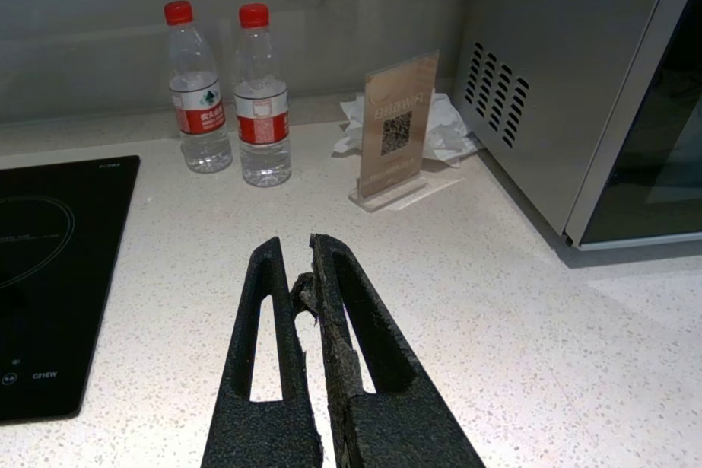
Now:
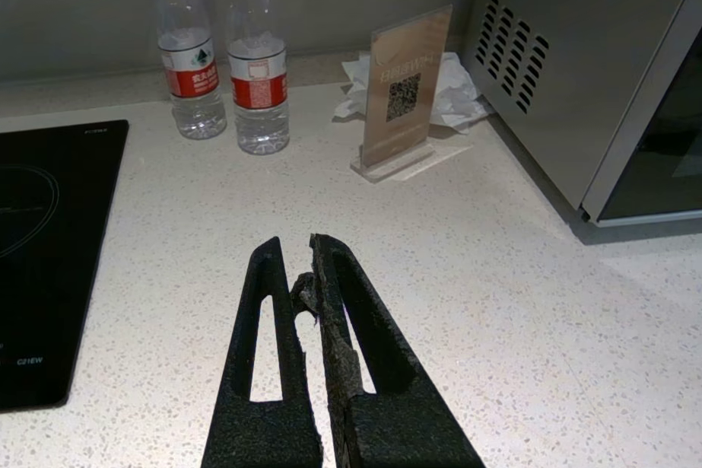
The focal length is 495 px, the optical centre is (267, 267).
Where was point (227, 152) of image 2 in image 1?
[232, 185]
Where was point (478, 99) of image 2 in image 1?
[468, 135]
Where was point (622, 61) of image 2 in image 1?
[593, 98]
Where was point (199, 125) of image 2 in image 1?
[206, 160]
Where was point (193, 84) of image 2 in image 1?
[201, 121]
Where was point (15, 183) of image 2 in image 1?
[33, 212]
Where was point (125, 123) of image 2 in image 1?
[136, 158]
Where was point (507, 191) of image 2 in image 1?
[496, 219]
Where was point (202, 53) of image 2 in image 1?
[210, 94]
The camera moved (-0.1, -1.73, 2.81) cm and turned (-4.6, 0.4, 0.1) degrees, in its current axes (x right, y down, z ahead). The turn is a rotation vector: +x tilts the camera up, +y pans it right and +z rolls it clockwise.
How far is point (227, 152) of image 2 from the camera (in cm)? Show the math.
Same point in image 1: (232, 185)
Lens distortion: small
Without the rotation = (232, 185) rotated by (4.6, -0.4, -0.1) degrees = (228, 144)
Disparity in y = 144 - 152 = -8 px, too small to triangulate
Depth ≈ 61.2 cm
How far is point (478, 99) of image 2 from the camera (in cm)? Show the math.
Same point in image 1: (468, 135)
Lens distortion: small
Without the rotation = (468, 135) rotated by (4.6, -0.4, -0.1) degrees = (469, 91)
Disparity in x = 469 - 478 = -9 px, too small to triangulate
Depth ≈ 62.6 cm
